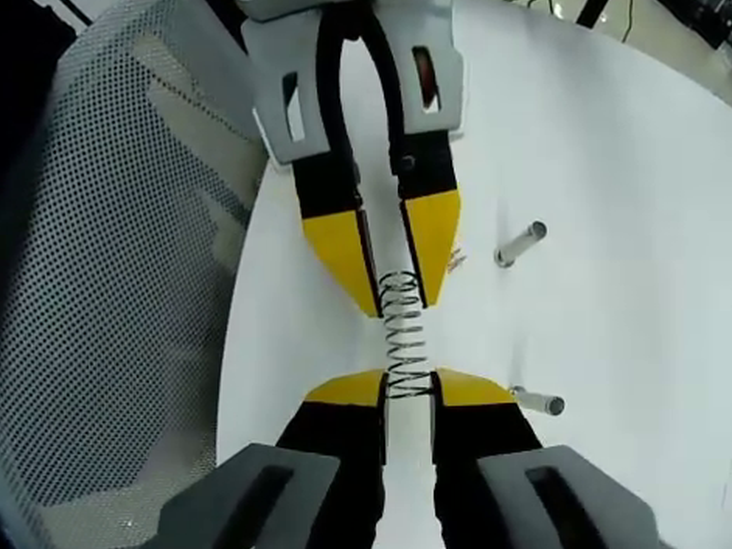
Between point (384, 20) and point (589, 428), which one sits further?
point (589, 428)

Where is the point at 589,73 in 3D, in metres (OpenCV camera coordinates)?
(0.285, -0.250, 0.291)

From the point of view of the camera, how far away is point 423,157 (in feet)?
0.367

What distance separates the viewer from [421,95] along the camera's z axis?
0.107 meters

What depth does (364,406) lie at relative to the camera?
8.9 centimetres

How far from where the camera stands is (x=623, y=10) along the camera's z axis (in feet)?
5.231

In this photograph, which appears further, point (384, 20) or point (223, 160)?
point (223, 160)

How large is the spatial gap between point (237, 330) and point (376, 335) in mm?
100

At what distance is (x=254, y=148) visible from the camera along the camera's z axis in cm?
28.4

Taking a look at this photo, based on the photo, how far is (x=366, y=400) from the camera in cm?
9.4

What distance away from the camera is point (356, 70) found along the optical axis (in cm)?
28.2

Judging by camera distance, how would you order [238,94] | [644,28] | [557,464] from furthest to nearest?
[644,28] → [238,94] → [557,464]

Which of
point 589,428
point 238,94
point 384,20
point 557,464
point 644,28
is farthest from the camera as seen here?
point 644,28

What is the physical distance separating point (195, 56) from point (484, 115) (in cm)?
25.7

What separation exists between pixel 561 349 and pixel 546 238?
0.090 metres

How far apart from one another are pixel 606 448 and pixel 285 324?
0.901 feet

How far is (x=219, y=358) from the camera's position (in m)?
0.252

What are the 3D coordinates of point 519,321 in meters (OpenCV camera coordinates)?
(0.110, 0.037, 0.220)

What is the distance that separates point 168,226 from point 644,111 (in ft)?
1.782

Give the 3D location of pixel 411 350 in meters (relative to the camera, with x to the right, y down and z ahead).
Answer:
(0.030, 0.052, 0.218)

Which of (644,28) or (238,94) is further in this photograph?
(644,28)

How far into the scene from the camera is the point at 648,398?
197mm

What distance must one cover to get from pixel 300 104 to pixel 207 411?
0.797 feet
